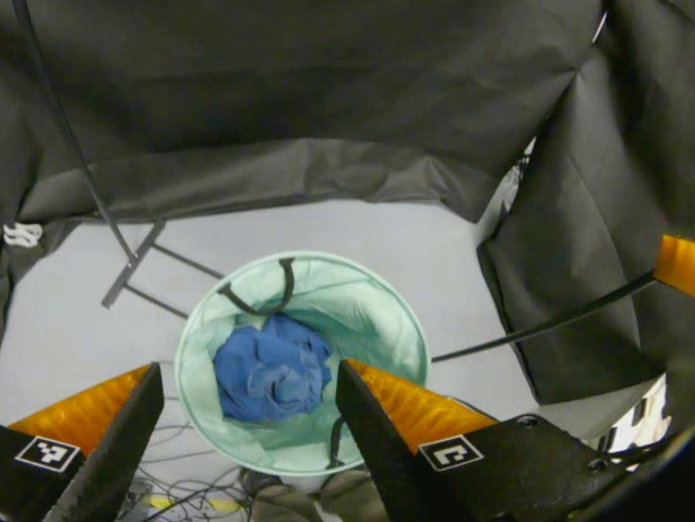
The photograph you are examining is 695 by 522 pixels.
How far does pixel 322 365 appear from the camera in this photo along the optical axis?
0.706m

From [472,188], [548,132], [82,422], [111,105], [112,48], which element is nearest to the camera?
[82,422]

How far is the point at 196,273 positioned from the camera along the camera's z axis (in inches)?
34.34

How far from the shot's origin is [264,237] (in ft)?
3.273

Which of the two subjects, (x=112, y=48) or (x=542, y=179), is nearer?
(x=112, y=48)

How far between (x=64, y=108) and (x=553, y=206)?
4.245 feet

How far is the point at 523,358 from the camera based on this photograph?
1.115m

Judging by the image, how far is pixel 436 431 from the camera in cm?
10.2

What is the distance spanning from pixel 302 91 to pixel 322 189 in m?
0.419

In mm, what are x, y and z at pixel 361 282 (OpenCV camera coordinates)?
(22, 37, 526)

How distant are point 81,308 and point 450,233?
1.204 meters

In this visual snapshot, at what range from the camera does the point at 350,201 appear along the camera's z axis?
116.6 centimetres

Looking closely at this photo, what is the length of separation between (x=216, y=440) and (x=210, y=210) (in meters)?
0.774

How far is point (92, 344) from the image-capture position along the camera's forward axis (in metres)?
0.675

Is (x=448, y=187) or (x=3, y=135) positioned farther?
(x=448, y=187)

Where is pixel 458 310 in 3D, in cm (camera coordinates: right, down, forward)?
(37.1, 18.9, 110.4)

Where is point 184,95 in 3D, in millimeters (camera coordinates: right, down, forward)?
(-311, -375, 567)

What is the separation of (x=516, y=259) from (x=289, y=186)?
80.8 centimetres

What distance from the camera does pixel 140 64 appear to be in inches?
17.74

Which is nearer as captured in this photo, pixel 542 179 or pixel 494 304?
pixel 542 179

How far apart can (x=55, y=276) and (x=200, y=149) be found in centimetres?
57.6

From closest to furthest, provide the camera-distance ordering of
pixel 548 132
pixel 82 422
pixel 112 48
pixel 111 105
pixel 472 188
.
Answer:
pixel 82 422 → pixel 112 48 → pixel 111 105 → pixel 548 132 → pixel 472 188

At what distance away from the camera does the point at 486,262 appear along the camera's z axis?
3.942 feet
